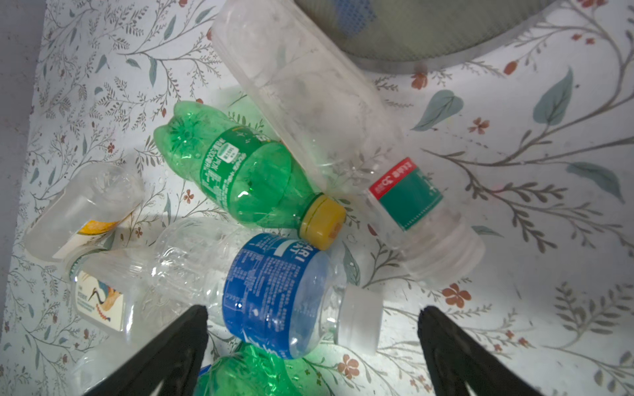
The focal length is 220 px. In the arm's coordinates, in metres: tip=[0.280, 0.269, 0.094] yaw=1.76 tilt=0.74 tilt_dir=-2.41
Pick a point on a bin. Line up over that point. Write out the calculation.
Bin: pixel (411, 34)
Where the gripper would land: (337, 297)
Gap right in the image: about 0.046 m
Gap up in the image: about 0.139 m
Image right, in the arm's axes = (cos(yaw), sin(yaw)) = (cos(1.76), sin(1.76)) = (-0.188, 0.982)
Image up, in the arm's axes = (-sin(yaw), cos(yaw)) = (-0.982, -0.188)
Move = gap right * image right + gap up * image up = 0.046 * (-0.188, 0.982) + 0.139 * (-0.982, -0.188) = (-0.145, 0.019) m
Goal = tip + move = (0.280, 0.269) + (-0.145, 0.019) = (0.135, 0.288) m
Length of the move = sqrt((-0.145)^2 + 0.019^2) = 0.146 m
Lined up before moving (within 0.02 m)? 0.146 >= 0.02, so no
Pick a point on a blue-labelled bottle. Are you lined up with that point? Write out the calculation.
Blue-labelled bottle: pixel (274, 295)
Where the gripper would land: (337, 297)
Gap right in the image: about -0.028 m
Gap up in the image: about 0.002 m
Image right, in the arm's axes = (cos(yaw), sin(yaw)) = (cos(1.76), sin(1.76)) = (-0.188, 0.982)
Image up, in the arm's axes = (-sin(yaw), cos(yaw)) = (-0.982, -0.188)
Move = gap right * image right + gap up * image up = -0.028 * (-0.188, 0.982) + 0.002 * (-0.982, -0.188) = (0.003, -0.028) m
Goal = tip + move = (0.280, 0.269) + (0.003, -0.028) = (0.283, 0.241) m
Length of the move = sqrt(0.003^2 + (-0.028)^2) = 0.028 m
Lined up (within 0.02 m)? 0.028 >= 0.02, so no
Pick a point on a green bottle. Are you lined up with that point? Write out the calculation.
Green bottle: pixel (247, 178)
Where the gripper would land: (337, 297)
Gap right in the image: about -0.050 m
Gap up in the image: about 0.064 m
Image right, in the arm's axes = (cos(yaw), sin(yaw)) = (cos(1.76), sin(1.76)) = (-0.188, 0.982)
Image up, in the arm's axes = (-sin(yaw), cos(yaw)) = (-0.982, -0.188)
Move = gap right * image right + gap up * image up = -0.050 * (-0.188, 0.982) + 0.064 * (-0.982, -0.188) = (-0.053, -0.061) m
Goal = tip + move = (0.280, 0.269) + (-0.053, -0.061) = (0.227, 0.208) m
Length of the move = sqrt((-0.053)^2 + (-0.061)^2) = 0.081 m
Lined up (within 0.02 m)? 0.081 >= 0.02, so no
